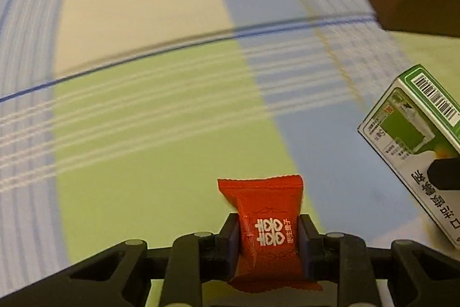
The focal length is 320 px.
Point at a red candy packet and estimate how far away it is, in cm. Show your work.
Position in the image: (268, 205)
Opposite edges: (263, 179), (275, 288)
Size in pixels = sqrt((275 - 263)^2 + (288 - 179)^2) = 110 px
Physical size: about 5.6 cm
Depth = focal length * physical size / size in pixels = 320 * 5.6 / 110 = 16.3 cm
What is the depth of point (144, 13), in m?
0.234
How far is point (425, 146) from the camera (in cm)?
17.7
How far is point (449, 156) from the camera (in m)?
0.164
